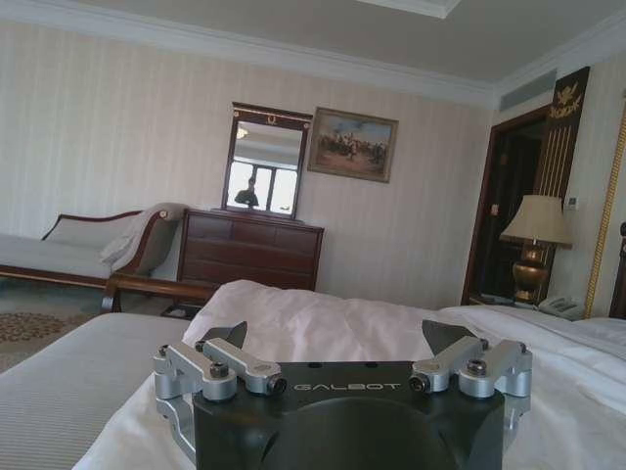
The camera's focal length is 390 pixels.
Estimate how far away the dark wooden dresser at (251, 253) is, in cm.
324.4
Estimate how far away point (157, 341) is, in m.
1.36
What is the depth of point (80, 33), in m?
3.41
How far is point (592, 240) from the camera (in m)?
2.42
